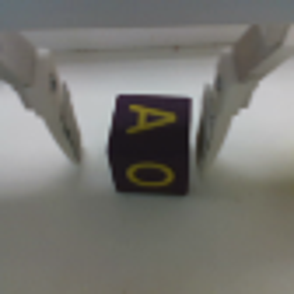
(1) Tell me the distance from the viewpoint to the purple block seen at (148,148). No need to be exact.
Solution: 16 centimetres
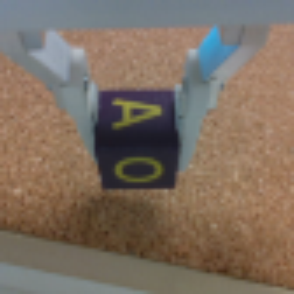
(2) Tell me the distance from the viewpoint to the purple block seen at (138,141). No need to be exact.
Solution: 16 centimetres
